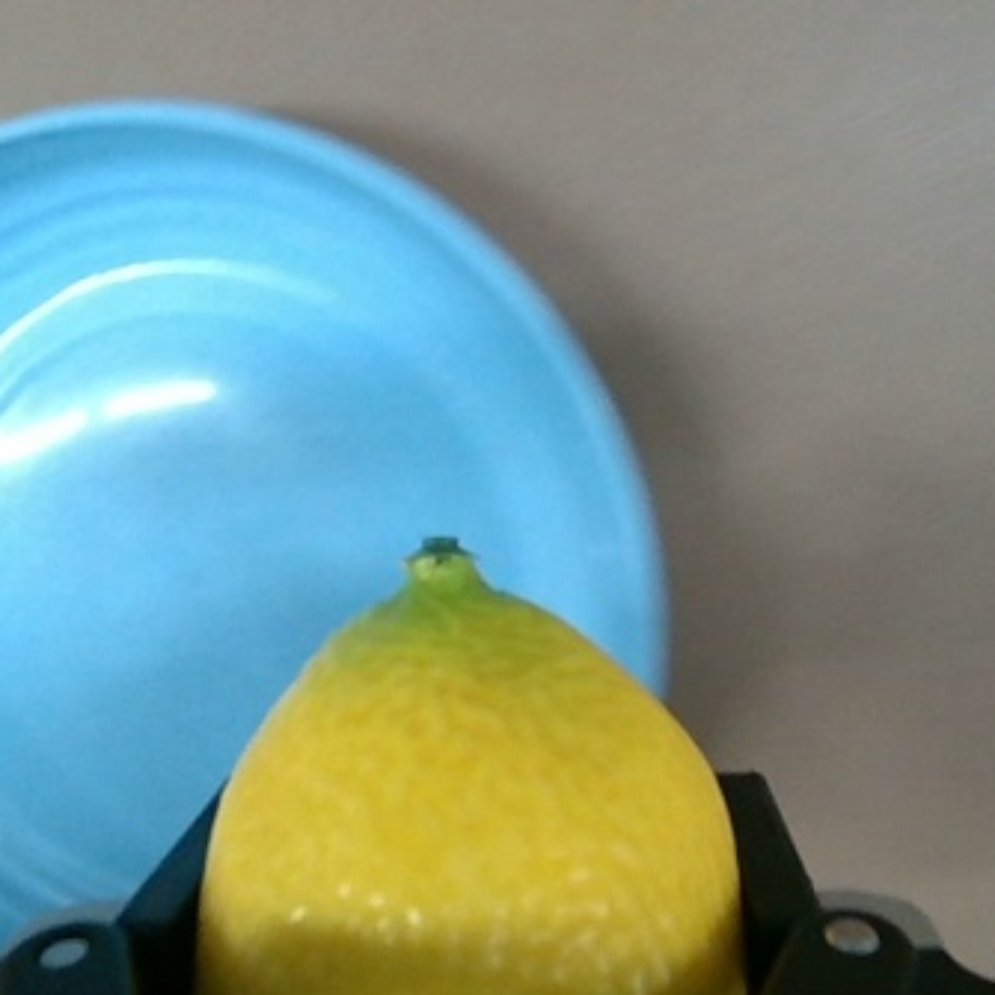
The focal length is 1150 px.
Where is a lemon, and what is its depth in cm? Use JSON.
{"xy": [467, 880], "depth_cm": 10.6}
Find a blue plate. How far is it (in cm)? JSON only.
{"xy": [111, 405], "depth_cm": 24.0}
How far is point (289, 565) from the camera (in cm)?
23.8
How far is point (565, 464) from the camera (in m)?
0.220
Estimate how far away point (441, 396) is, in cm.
22.7
